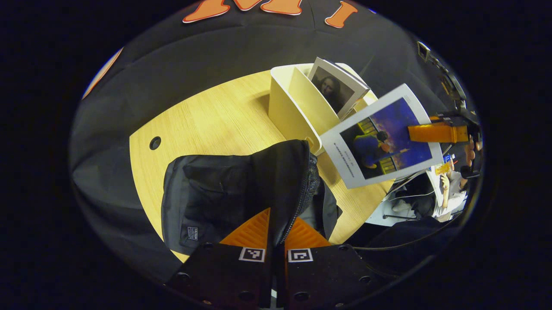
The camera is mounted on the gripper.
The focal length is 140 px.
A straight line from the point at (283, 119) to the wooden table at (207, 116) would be 11.1 inches long.
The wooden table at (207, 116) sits 17.1 inches from the camera.
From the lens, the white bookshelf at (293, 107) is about 11.3 inches away.
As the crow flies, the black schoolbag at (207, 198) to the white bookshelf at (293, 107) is 12.3 inches.
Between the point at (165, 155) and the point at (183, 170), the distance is 6.7 inches.
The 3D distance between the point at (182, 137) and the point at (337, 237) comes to 25.0 inches.
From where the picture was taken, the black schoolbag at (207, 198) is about 11.5 inches away.
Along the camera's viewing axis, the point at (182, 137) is 15.7 inches out.
